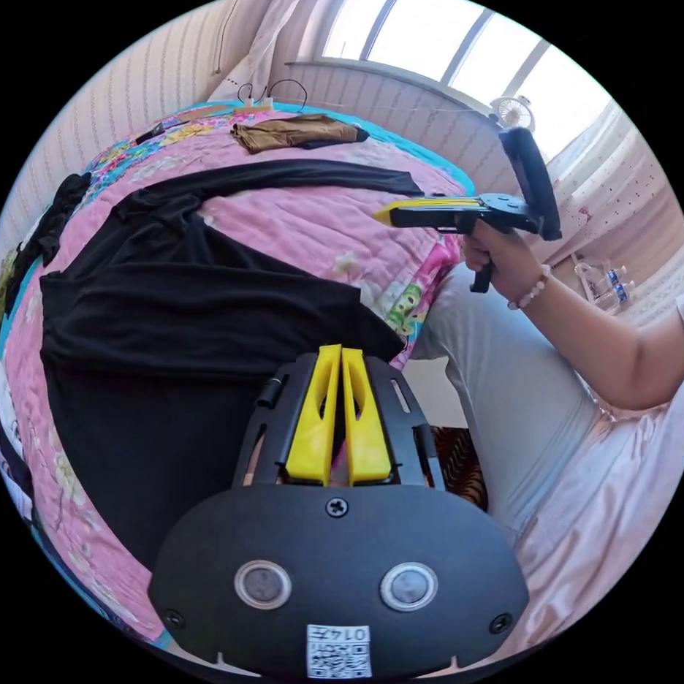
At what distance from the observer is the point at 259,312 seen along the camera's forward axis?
17.8cm

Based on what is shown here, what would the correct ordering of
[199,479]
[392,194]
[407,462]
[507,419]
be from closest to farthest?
[407,462]
[199,479]
[507,419]
[392,194]

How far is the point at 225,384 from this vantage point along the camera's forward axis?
16.4 centimetres

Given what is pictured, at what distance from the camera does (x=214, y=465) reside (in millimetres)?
142

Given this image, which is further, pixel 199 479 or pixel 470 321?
pixel 470 321

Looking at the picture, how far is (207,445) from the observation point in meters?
0.146

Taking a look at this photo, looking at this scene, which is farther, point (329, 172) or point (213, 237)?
point (329, 172)

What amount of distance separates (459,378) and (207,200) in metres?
0.514

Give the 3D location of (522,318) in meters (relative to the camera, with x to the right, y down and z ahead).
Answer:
(0.276, -0.037, 0.239)

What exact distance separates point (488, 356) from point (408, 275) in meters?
0.176

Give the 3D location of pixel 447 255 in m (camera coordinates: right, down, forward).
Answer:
(0.216, -0.179, 0.367)

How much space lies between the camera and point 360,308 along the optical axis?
0.750 feet

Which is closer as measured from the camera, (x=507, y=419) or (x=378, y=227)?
(x=507, y=419)

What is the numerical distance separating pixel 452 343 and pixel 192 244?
419 millimetres

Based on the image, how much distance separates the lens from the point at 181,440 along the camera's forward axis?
0.136 m

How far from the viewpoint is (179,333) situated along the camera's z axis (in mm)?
152

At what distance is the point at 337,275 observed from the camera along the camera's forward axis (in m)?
0.249

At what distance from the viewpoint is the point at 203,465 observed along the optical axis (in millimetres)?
137

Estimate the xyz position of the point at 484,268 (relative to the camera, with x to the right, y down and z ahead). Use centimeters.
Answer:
(16.5, -8.7, 19.6)

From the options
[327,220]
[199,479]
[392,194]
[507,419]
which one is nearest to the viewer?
[199,479]

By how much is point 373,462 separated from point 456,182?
807mm

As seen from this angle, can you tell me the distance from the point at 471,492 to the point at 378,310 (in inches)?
12.54

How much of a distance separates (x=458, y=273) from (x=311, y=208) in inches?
11.56
